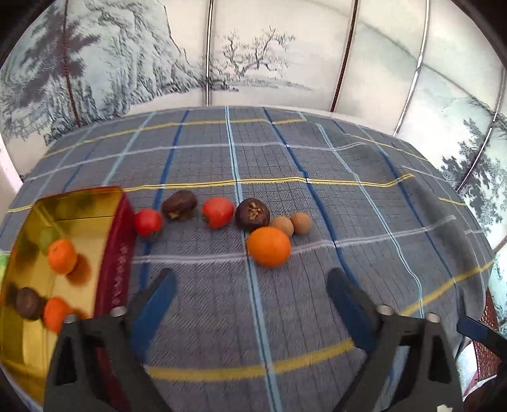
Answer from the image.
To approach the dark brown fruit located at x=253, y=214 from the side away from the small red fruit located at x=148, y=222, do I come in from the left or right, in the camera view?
right
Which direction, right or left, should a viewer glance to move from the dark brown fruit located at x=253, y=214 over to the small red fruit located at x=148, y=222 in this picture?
left
